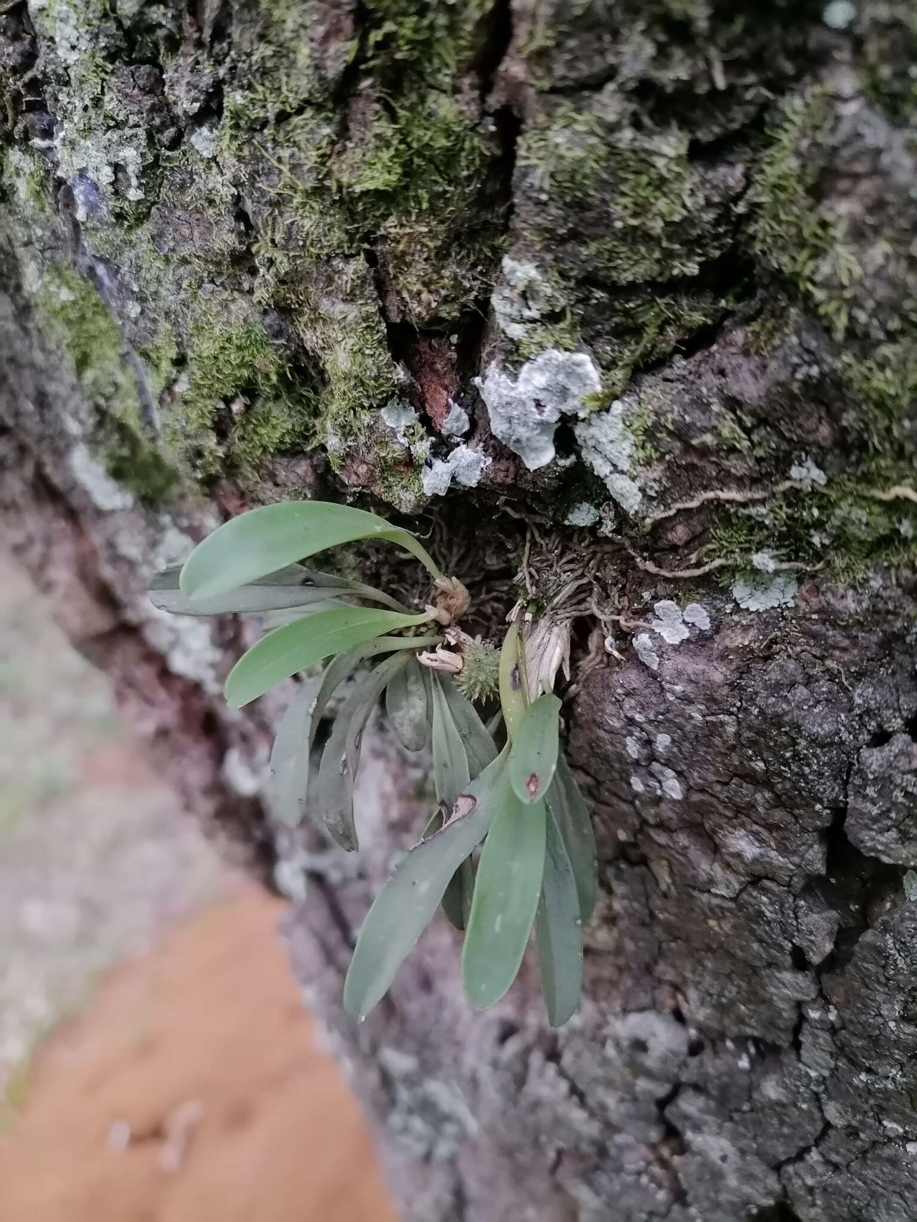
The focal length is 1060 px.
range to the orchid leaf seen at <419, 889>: 22.0 cm.
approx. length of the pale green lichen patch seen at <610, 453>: 2.0 cm.
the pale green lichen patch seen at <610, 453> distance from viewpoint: 20.1 cm.
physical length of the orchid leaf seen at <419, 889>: 6.3 cm.
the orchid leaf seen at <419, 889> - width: 1.1 cm.
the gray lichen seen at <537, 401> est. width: 2.3 cm.
